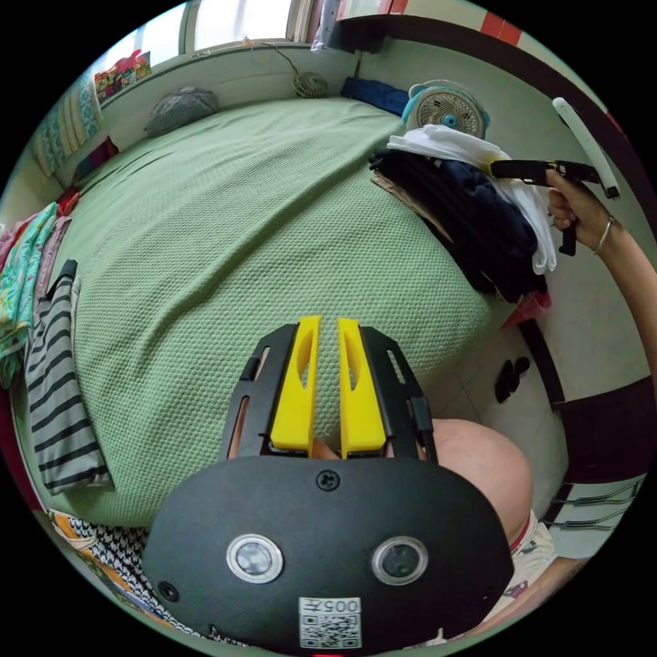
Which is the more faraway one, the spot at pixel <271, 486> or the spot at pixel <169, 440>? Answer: spot at pixel <169, 440>
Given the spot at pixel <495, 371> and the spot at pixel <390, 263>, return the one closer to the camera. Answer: spot at pixel <390, 263>
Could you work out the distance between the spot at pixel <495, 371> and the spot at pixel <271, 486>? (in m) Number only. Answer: 1.250
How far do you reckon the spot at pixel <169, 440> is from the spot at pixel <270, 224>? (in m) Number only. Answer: 0.339
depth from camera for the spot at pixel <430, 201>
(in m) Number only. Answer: 0.279
